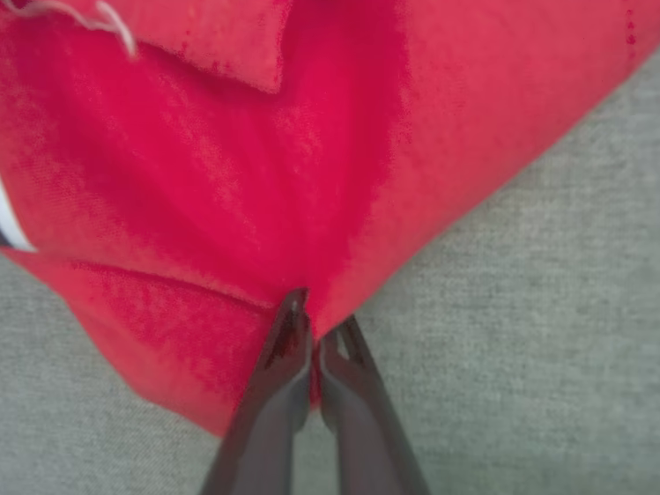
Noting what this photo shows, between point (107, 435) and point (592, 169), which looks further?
point (107, 435)

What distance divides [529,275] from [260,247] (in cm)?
5.7

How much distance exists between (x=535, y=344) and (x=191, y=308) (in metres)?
0.076

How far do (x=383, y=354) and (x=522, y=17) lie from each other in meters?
0.070

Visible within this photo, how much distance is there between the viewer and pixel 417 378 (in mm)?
96

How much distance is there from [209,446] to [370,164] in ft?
0.266

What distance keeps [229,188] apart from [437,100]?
0.047m

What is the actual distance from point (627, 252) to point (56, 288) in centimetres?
12.7

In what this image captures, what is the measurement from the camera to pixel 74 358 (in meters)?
0.112

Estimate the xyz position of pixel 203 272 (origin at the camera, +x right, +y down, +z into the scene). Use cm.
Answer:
(-3.0, 0.6, 9.9)

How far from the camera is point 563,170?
8.6 centimetres

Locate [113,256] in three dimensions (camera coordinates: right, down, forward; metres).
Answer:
(-0.051, 0.002, 0.098)

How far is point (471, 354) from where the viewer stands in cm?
9.3

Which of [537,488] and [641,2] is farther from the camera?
[537,488]

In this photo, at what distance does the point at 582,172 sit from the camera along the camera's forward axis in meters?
0.085

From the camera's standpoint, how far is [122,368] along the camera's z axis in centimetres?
10.5

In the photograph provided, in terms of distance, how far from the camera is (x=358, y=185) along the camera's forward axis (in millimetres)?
91

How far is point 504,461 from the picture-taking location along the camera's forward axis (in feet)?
0.313

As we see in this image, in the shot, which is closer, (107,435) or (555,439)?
(555,439)

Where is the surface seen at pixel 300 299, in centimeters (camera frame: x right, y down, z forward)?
(-0.6, 1.1, 9.5)

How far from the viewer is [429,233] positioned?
90 millimetres
